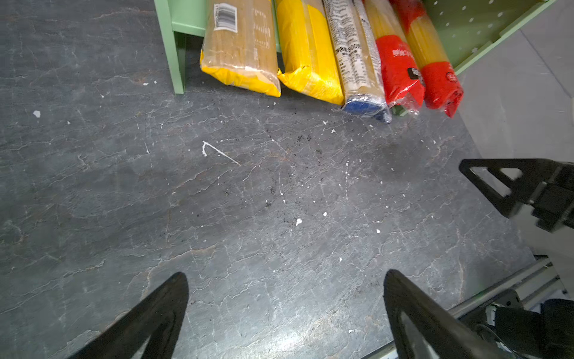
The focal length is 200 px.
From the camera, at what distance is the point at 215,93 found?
0.359 meters

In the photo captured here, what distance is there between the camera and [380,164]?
43.6 centimetres

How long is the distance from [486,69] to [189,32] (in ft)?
2.719

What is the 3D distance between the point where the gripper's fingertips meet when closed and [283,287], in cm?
22.1

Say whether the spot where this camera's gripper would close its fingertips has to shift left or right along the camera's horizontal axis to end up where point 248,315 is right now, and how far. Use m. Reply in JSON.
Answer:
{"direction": "left", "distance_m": 0.049}

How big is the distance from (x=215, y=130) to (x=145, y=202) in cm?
14.0

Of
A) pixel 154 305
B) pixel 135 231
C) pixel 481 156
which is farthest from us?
pixel 481 156

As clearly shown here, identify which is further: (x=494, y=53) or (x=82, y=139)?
(x=494, y=53)

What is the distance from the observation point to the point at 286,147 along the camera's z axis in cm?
37.0

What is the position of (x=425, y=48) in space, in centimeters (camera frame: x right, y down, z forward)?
(24.6, -20.1, 35.4)

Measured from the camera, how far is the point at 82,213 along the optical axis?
241mm

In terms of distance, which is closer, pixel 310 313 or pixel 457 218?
pixel 310 313

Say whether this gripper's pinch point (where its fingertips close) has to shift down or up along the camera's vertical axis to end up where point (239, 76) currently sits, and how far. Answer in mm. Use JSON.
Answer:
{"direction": "up", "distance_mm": 142}

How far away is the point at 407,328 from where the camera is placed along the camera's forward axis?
8.0 cm

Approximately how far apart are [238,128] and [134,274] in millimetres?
237

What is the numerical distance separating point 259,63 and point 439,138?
55.9cm

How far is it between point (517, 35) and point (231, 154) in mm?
818

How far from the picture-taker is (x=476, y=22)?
360 millimetres

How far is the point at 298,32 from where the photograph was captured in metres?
0.240

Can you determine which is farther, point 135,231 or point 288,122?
point 288,122

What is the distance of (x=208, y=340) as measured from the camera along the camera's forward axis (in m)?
0.240

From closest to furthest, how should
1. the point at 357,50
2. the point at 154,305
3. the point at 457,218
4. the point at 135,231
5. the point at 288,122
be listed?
1. the point at 154,305
2. the point at 135,231
3. the point at 357,50
4. the point at 288,122
5. the point at 457,218

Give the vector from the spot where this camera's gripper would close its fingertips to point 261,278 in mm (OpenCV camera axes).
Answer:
(-35, 92, 188)

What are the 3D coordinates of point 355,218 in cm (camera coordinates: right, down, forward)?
(12.5, 8.2, 36.8)

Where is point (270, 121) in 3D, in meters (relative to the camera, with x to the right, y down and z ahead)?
(-0.031, -0.086, 0.378)

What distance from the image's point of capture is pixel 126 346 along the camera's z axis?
6.0cm

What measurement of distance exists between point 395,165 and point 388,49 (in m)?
0.237
